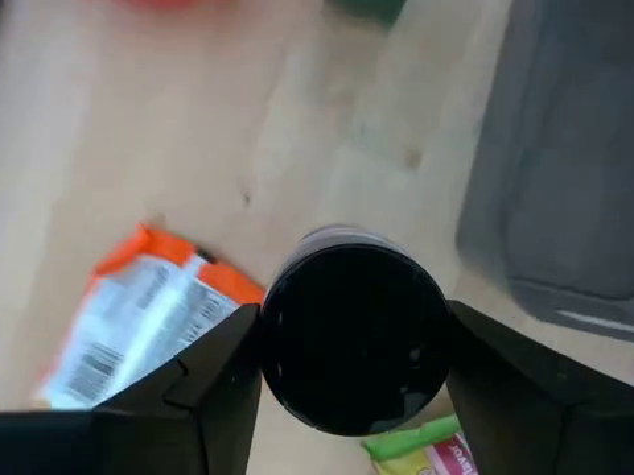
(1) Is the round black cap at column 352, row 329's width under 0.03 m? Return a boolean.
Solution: false
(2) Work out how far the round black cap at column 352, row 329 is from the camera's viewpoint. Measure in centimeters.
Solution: approx. 9.3 cm
